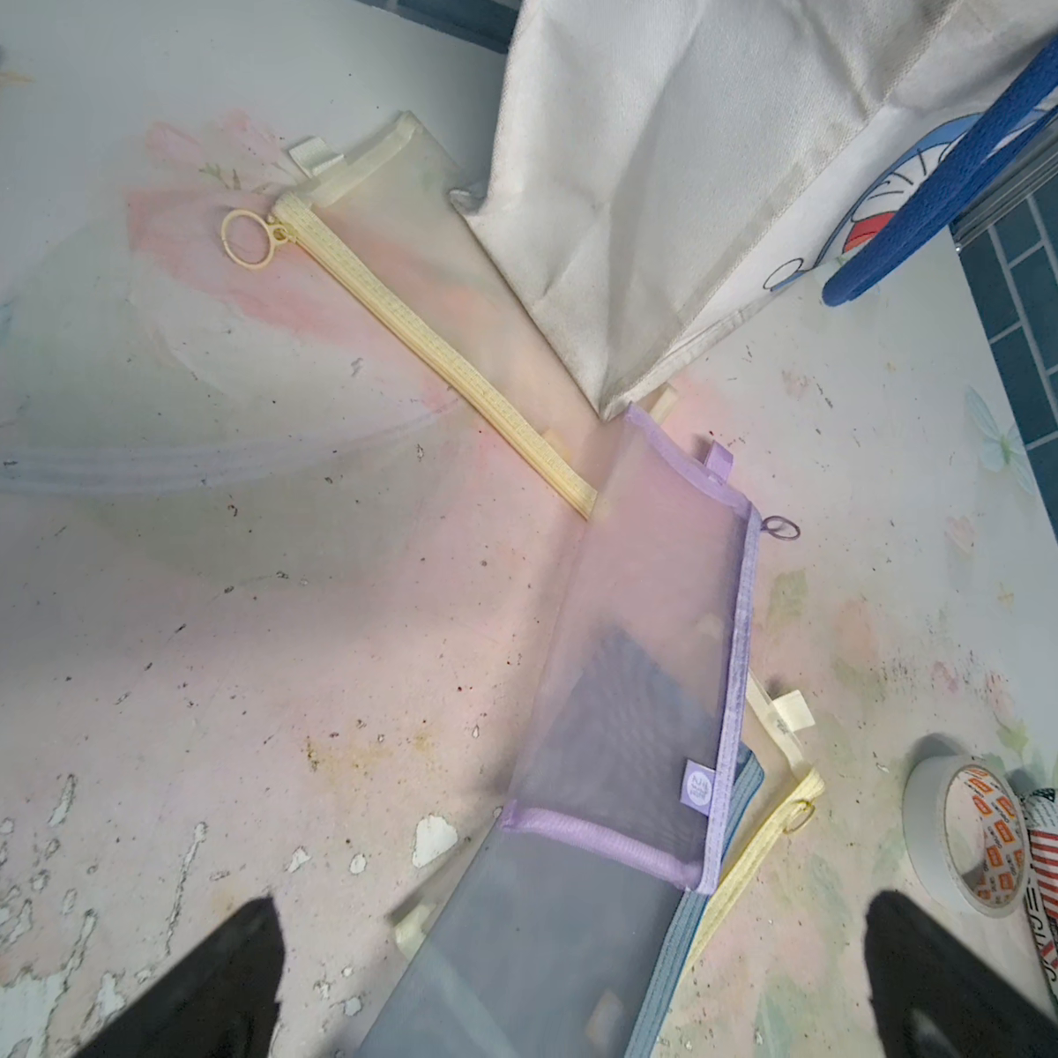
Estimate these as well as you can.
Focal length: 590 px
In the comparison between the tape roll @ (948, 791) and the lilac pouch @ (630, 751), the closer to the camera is the lilac pouch.
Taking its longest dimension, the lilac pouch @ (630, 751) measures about 0.25 m.
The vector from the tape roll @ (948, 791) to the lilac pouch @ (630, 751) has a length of 0.26 m.
